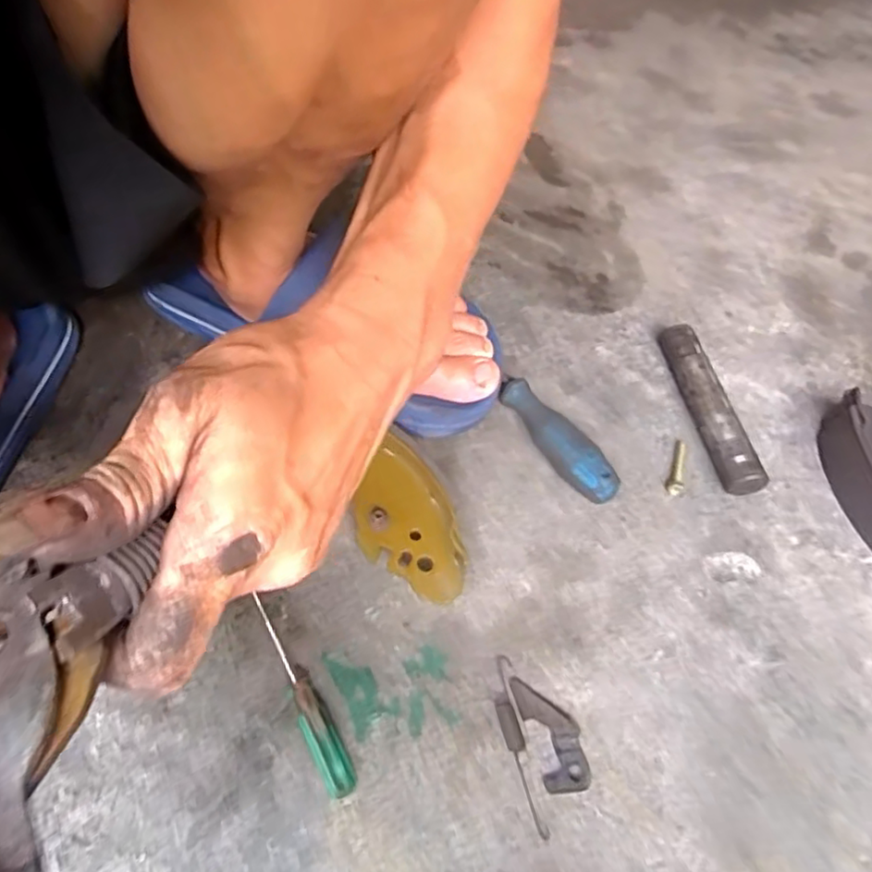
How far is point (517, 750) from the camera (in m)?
0.308
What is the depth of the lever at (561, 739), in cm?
31.3
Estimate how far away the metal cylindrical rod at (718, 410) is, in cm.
43.0
